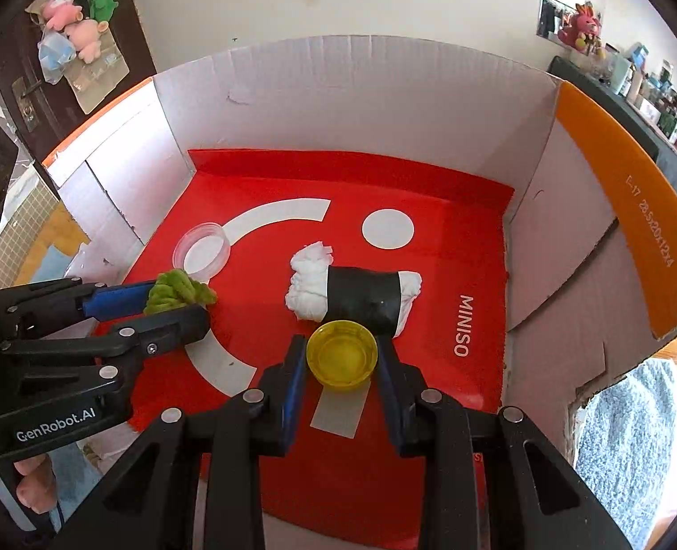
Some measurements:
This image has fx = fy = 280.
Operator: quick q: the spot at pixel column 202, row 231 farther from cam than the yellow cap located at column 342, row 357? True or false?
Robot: true
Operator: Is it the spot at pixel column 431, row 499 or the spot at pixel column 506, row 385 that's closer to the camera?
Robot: spot at pixel column 431, row 499
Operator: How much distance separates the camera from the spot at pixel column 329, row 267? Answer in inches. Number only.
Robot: 5.4
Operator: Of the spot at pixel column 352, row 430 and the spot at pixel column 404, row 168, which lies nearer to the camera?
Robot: spot at pixel column 352, row 430
